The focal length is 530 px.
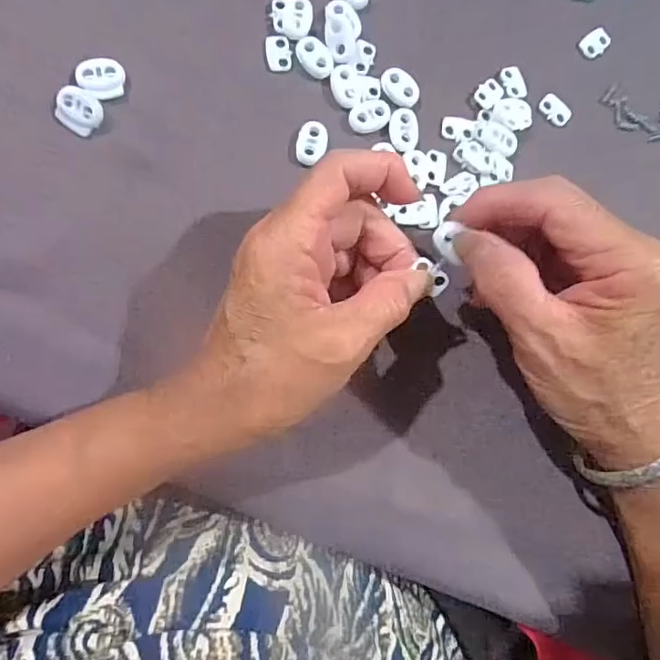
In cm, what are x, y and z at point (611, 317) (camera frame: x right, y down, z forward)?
(10.5, -0.5, 19.7)

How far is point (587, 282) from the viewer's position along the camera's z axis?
0.665ft

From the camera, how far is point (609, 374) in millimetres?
200

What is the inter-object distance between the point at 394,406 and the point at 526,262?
0.102 meters

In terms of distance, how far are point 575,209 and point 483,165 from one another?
0.098m

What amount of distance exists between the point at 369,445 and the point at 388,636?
94 millimetres

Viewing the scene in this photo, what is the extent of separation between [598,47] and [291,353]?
26.4 cm

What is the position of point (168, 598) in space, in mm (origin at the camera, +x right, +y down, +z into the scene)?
(-73, 122, 240)

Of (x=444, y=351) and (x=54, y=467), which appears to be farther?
(x=444, y=351)

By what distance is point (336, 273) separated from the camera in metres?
0.243

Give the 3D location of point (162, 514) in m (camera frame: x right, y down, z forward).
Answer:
(-0.089, 0.098, 0.281)

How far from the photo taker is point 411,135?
28.0 centimetres

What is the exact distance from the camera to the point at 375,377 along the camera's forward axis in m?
0.270

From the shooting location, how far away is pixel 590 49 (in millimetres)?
304

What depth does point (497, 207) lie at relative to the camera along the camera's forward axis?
0.209m

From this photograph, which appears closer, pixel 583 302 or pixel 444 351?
pixel 583 302

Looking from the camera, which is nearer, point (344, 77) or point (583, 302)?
point (583, 302)

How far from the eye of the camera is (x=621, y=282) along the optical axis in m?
0.194

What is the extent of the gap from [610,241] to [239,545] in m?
0.217

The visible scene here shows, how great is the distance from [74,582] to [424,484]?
7.02 inches

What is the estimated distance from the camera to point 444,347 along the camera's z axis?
0.278 meters
